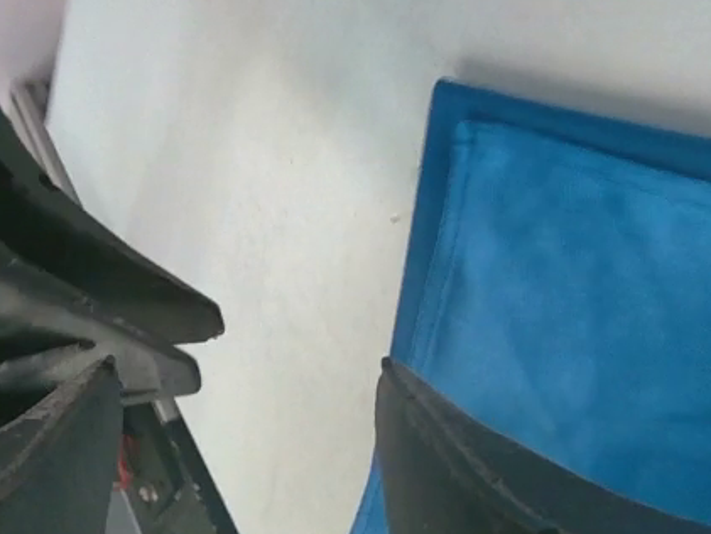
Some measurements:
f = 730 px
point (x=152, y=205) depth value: 46 centimeters
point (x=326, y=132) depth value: 32 centimeters
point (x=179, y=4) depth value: 40 centimeters
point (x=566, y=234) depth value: 23 centimeters
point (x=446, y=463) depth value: 10 centimeters
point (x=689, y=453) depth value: 22 centimeters
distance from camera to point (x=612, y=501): 8 centimeters
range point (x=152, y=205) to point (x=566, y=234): 30 centimeters
